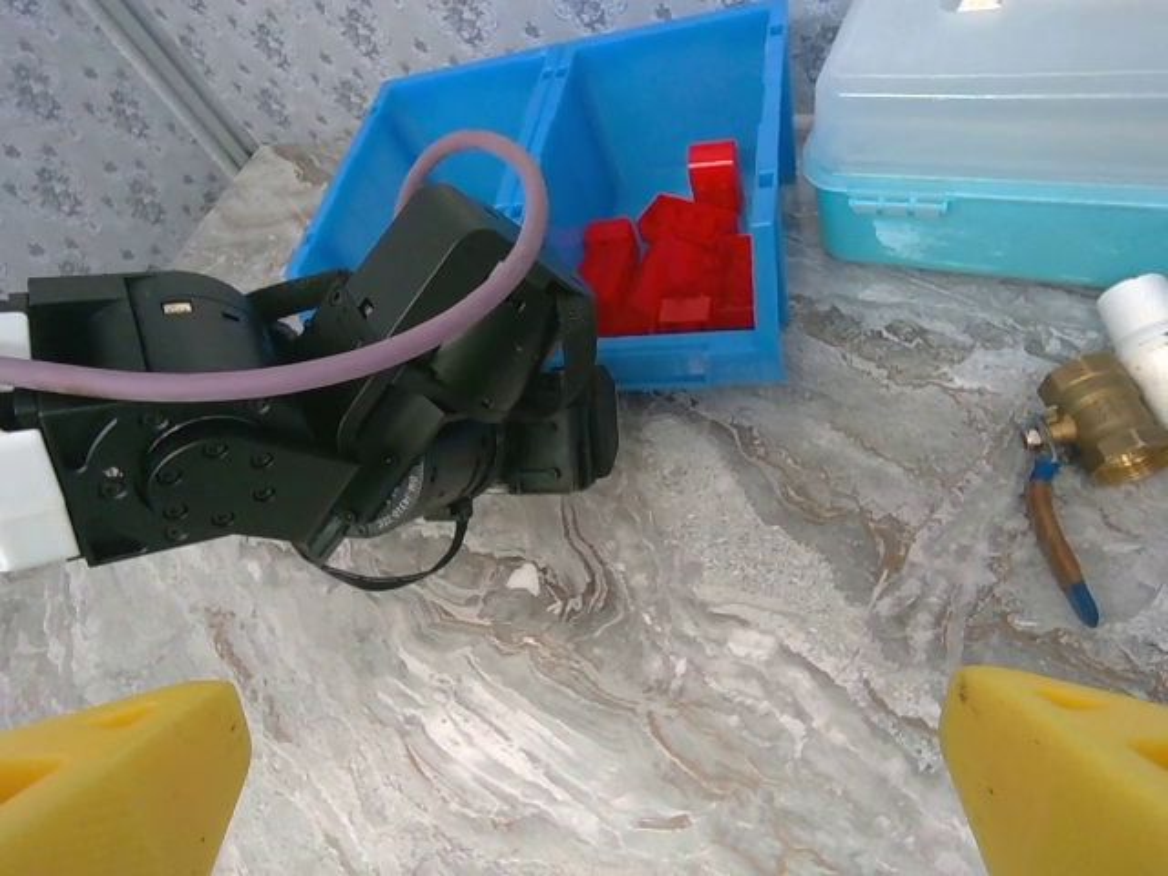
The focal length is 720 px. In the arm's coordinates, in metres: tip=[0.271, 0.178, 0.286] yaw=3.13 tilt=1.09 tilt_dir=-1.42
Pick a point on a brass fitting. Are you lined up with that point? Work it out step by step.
Brass fitting: pixel (1097, 415)
Spot straight below the gripper: (790, 868)
Gap right in the picture ~ 0.176 m
Gap up in the picture ~ 0.172 m
Picture right, in the arm's axes = (cos(yaw), sin(yaw)) = (cos(3.13), sin(3.13)) = (-1.000, 0.012)
Picture up, in the arm's axes = (-sin(yaw), cos(yaw)) = (-0.012, -1.000)
Move = gap right * picture right + gap up * picture up = 0.176 * (-1.000, 0.012) + 0.172 * (-0.012, -1.000) = (-0.178, -0.170) m
Goal = tip + move = (0.271, 0.178) + (-0.178, -0.170) = (0.093, 0.008) m
Distance to move = sqrt((-0.178)**2 + (-0.170)**2) = 0.246 m
Lined up (within 0.02 m)? 0.246 >= 0.02, so no
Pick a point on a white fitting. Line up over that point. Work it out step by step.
White fitting: pixel (1134, 309)
Spot straight below the gripper: (790, 868)
Gap right in the picture ~ 0.211 m
Gap up in the picture ~ 0.224 m
Picture right, in the arm's axes = (cos(yaw), sin(yaw)) = (cos(3.13), sin(3.13)) = (-1.000, 0.012)
Picture up, in the arm's axes = (-sin(yaw), cos(yaw)) = (-0.012, -1.000)
Move = gap right * picture right + gap up * picture up = 0.211 * (-1.000, 0.012) + 0.224 * (-0.012, -1.000) = (-0.214, -0.221) m
Goal = tip + move = (0.271, 0.178) + (-0.214, -0.221) = (0.057, -0.043) m
Distance to move = sqrt((-0.214)**2 + (-0.221)**2) = 0.308 m
Already lined up (within 0.02 m)? 0.308 >= 0.02, so no
